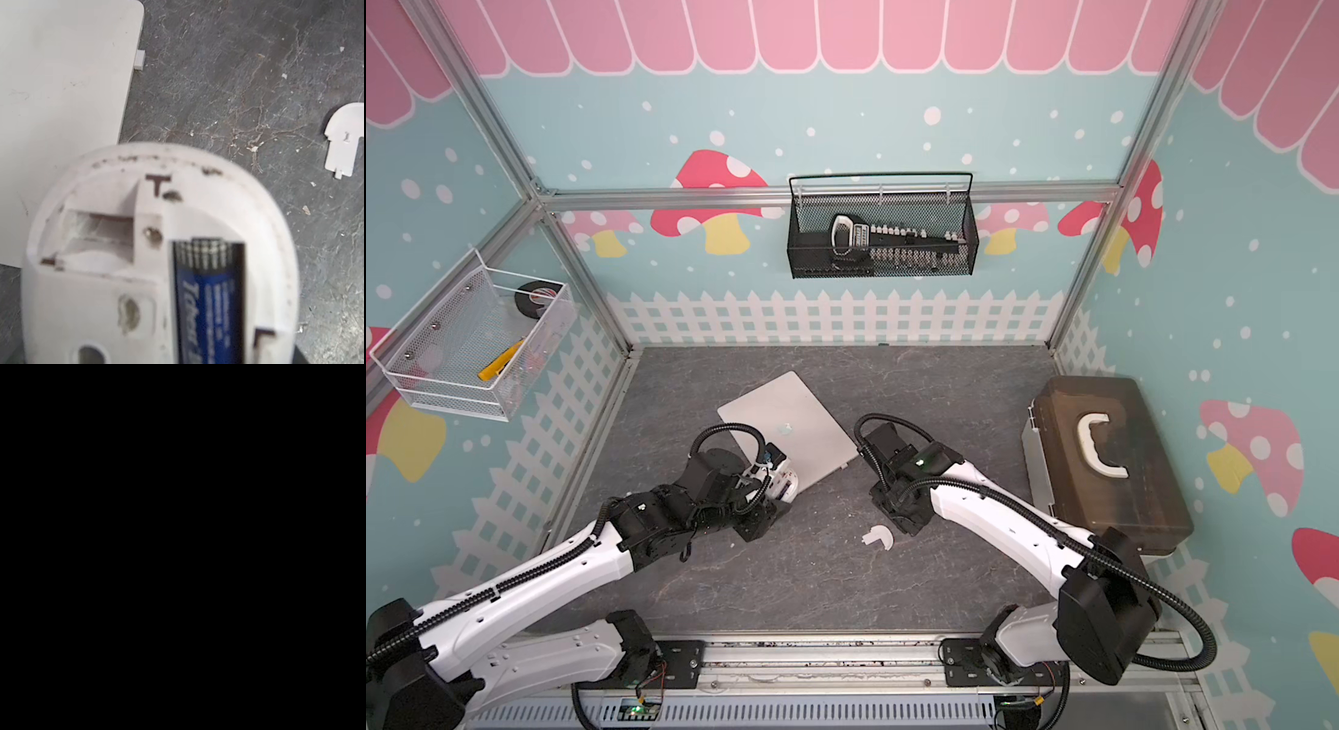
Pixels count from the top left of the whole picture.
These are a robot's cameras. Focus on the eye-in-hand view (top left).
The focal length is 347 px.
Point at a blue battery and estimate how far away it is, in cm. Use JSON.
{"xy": [210, 331], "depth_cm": 6.9}
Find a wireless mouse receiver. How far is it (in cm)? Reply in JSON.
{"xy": [140, 60], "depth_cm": 27.9}
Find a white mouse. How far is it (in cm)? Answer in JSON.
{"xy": [109, 290], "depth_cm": 6.9}
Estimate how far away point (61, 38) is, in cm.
28.4
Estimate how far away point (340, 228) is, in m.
0.240
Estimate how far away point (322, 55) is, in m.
0.278
